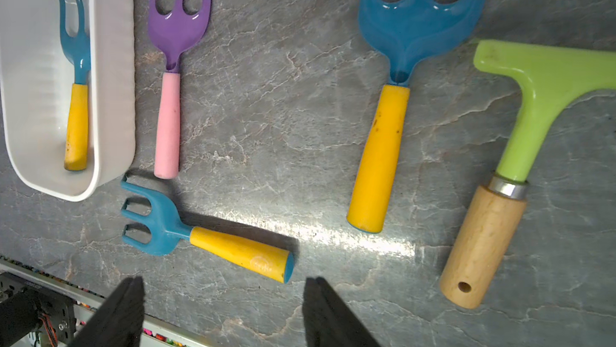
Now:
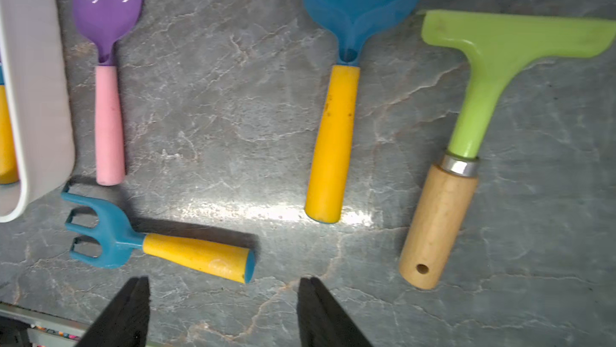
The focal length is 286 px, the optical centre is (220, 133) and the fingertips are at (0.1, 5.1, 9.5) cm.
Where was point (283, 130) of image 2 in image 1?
[330, 142]
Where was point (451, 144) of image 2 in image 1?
[500, 166]
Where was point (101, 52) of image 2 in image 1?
[168, 61]
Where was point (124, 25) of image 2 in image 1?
[191, 39]
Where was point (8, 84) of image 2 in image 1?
[93, 85]
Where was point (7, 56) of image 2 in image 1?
[95, 62]
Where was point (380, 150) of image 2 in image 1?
[426, 168]
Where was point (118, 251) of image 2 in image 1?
[166, 240]
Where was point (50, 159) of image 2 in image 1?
[115, 152]
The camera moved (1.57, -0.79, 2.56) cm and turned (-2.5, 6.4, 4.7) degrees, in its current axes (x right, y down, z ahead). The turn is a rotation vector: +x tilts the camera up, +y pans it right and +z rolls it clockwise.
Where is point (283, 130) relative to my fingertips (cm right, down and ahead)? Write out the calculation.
Same point in image 1: (330, 142)
Lens distortion: small
Without the rotation = (330, 142) rotated by (2.5, -6.4, -4.7) degrees = (295, 122)
Disparity in x = 295 − 283 = 12 px
Pixels from centre = 295 − 220 = 75 px
Depth = (focal length × move right − pixels from centre × move ahead) / disparity = (286 × 1.57 − 75 × 2.56) / 12 = (449.02 − 192) / 12 = 257.02 / 12 = 21.4 cm
Right of the camera = (x − centre x) × depth / focal length = (283 − 220) × 21.4 / 286 = 4.7 cm
Down from the camera = (y − centre y) × depth / focal length = (130 − 133) × 21.4 / 286 = -0.2 cm
From the fingertips = (right, down, depth) − fingertips = (4.7, -0.2, 21.4) − (0.1, 5.1, 9.5) = (4.6, -5.3, 11.9) cm
Would closing now pinch that exact spot? no
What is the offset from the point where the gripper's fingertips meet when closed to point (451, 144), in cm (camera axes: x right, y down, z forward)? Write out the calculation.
Same point in image 1: (500, 166)
Lens distortion: small
Without the rotation = (500, 166) rotated by (2.5, -6.4, -4.7) degrees = (444, 131)
Disparity in y = 131 − 144 = -13 px
Pixels from centre = 131 − 133 = -2 px
Depth = (focal length × move down − pixels from centre × move ahead) / disparity = (286 × (-0.79) − (-2) × 2.56) / (-13) = (-225.94 − (-5.12)) / (-13) = -220.82 / (-13) = 17.0 cm
Right of the camera = (x − centre x) × depth / focal length = (451 − 220) × 17.0 / 286 = 13.7 cm
Down from the camera = (y − centre y) × depth / focal length = (144 − 133) × 17.0 / 286 = 0.7 cm
From the fingertips = (right, down, depth) − fingertips = (13.7, 0.7, 17.0) − (0.1, 5.1, 9.5) = (13.6, -4.4, 7.5) cm
Would closing now pinch that exact spot? no
